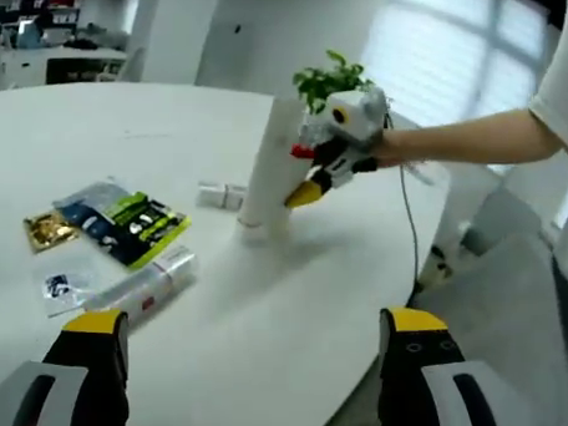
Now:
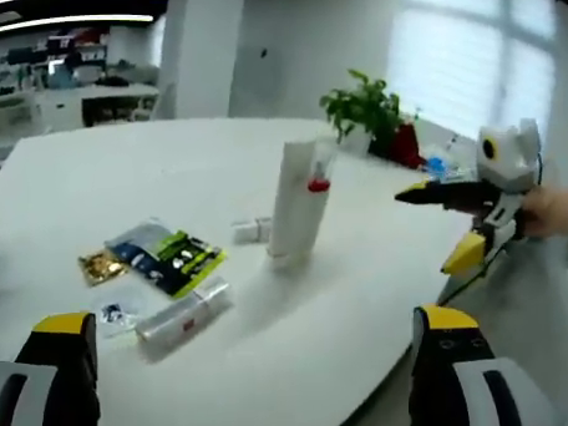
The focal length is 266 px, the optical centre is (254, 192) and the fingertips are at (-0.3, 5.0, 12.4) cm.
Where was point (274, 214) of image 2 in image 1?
[251, 179]
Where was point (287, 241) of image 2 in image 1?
[263, 209]
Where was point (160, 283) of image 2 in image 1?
[114, 251]
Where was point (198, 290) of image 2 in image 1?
[159, 261]
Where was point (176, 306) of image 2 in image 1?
[133, 279]
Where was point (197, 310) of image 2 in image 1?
[159, 286]
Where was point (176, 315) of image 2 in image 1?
[133, 290]
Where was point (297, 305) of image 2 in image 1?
[272, 283]
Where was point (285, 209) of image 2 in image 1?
[264, 175]
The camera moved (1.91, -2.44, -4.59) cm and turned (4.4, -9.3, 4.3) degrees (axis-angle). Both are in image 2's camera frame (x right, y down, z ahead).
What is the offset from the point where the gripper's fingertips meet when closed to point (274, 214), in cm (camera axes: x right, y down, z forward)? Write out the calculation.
Match in image 1: (251, 179)
Lens distortion: small
Without the rotation = (251, 179) rotated by (-4.4, 9.3, -4.3) degrees = (294, 198)
Parallax in x = 294 - 274 = 20 px
Pixels from centre = 294 - 254 = 40 px
Depth = (focal length · move right - pixels from centre · move ahead) / parallax = (266 · 1.91 - 40 · (-4.59)) / 20 = (508.06 - (-183.6)) / 20 = 691.66 / 20 = 34.6 cm
Right of the camera ≈ 2.7 cm
Down from the camera ≈ 3.0 cm
From the fingertips = (right, down, depth) - fingertips = (2.7, 3.0, 34.6) - (-0.3, 5.0, 12.4) = (3.0, -2.0, 22.2) cm
Between the fingers? no
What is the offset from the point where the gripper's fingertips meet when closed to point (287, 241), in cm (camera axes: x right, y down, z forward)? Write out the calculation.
Match in image 1: (263, 209)
Lens distortion: small
Without the rotation = (263, 209) rotated by (-4.4, 9.3, -4.3) degrees = (309, 228)
Parallax in x = 309 - 287 = 22 px
Pixels from centre = 309 - 254 = 55 px
Depth = (focal length · move right - pixels from centre · move ahead) / parallax = (266 · 1.91 - 55 · (-4.59)) / 22 = (508.06 - (-252.45)) / 22 = 760.51 / 22 = 34.6 cm
Right of the camera = (x - centre x) · depth / focal length = (287 - 254) · 34.6 / 266 = 4.3 cm
Down from the camera = (y - centre y) · depth / focal length = (241 - 192) · 34.6 / 266 = 6.4 cm
From the fingertips = (right, down, depth) - fingertips = (4.3, 6.4, 34.6) - (-0.3, 5.0, 12.4) = (4.6, 1.4, 22.2) cm
Between the fingers? no
